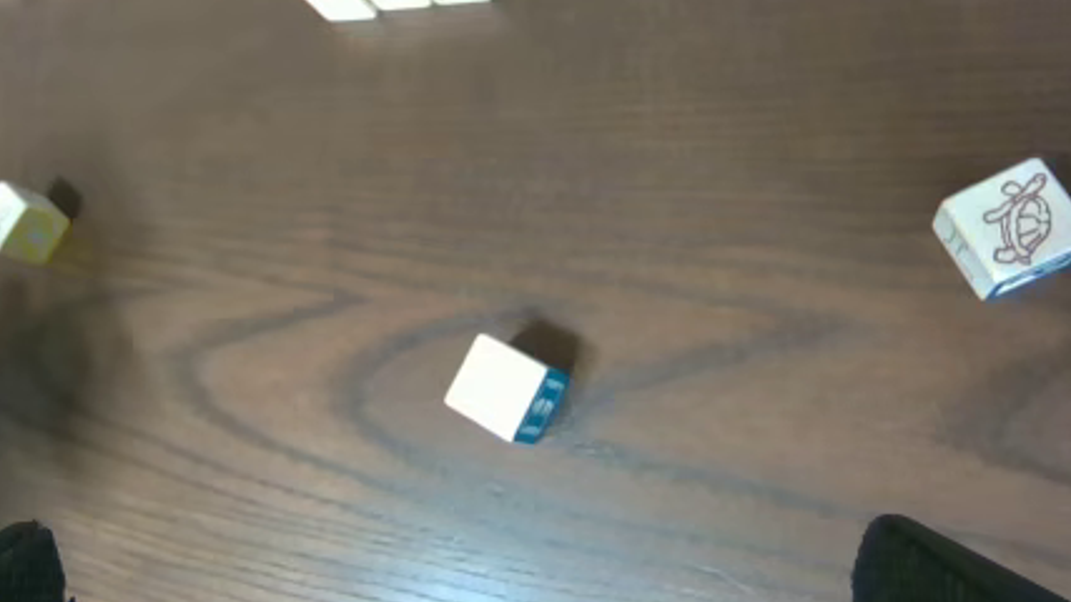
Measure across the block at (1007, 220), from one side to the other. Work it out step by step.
Real span ≈ 3.2 cm
Opposite edges: (983, 184), (1044, 275)
Span in the image = sqrt((1044 - 983)^2 + (275 - 184)^2) = 110 px
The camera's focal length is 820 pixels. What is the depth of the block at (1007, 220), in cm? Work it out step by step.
Depth = focal length * real span / span in the image = 820 * 3.2 / 110 = 23.9 cm
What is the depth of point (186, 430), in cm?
38.8
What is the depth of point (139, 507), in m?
0.39
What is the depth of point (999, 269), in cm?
24.3
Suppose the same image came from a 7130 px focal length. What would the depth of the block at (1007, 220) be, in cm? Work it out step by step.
Depth = focal length * real span / span in the image = 7130 * 3.2 / 110 = 207.4 cm
